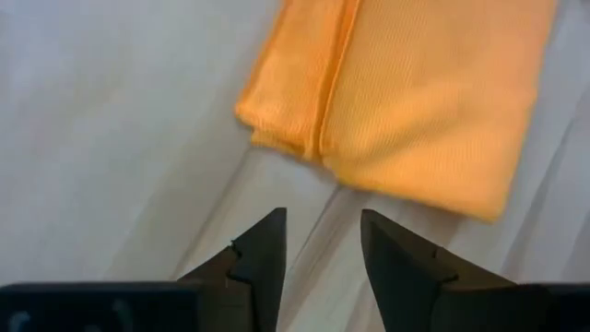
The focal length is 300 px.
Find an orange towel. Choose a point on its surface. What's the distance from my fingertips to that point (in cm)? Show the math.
Where the fingertips would meet: pixel (325, 221), depth ≈ 11.0 cm
Orange towel: pixel (390, 92), depth ≈ 16.9 cm
Ahead = object depth - fingertip depth = 16.9 - 11.0 = 5.9 cm
Right of the fingertips ≈ 4.3 cm
Down from the fingertips ≈ -6.2 cm
Distance = √(ahead² + right² + down²) = √(5.9² + 4.3² + (-6.2)²) = 9.6 cm
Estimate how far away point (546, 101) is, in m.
0.208
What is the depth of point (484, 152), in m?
0.170
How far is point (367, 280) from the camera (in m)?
0.182
